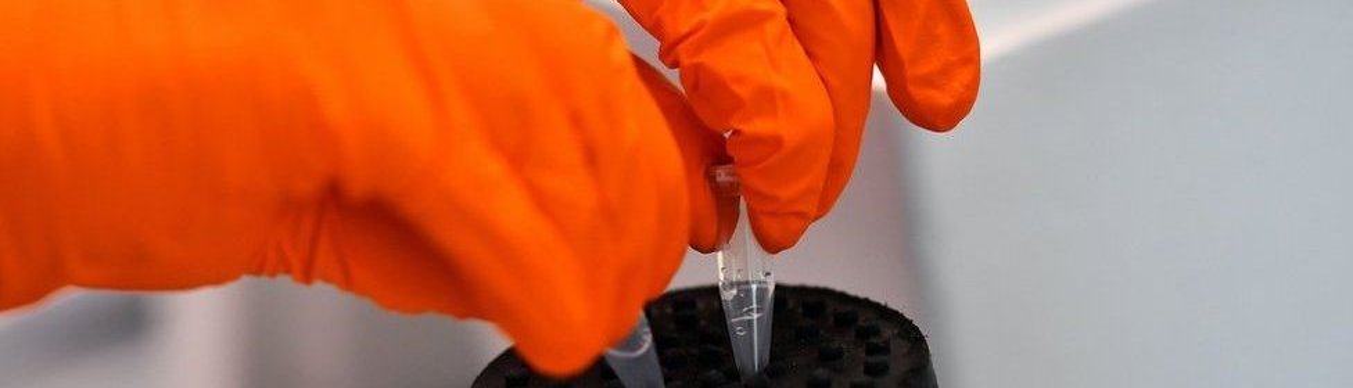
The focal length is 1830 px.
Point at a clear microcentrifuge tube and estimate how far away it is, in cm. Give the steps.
Pixel: (743, 281)
Endpoints: (729, 165), (754, 373)
Size in pixels = sqrt((754 - 729)^2 + (373 - 165)^2) = 209 px
Real size: about 3.8 cm
Distance = focal length * real size / size in pixels = 1830 * 3.8 / 209 = 33.3 cm
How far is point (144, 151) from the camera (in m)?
0.234
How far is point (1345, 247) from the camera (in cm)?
43.1
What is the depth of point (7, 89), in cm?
23.1
